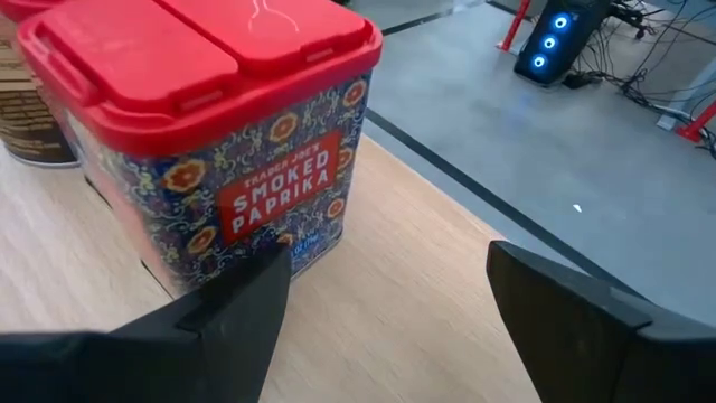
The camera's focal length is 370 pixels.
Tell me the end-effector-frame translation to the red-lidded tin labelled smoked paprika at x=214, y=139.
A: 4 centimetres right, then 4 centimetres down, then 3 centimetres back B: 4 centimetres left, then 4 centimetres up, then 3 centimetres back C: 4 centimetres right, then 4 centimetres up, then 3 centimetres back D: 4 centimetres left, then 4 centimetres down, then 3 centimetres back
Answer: B
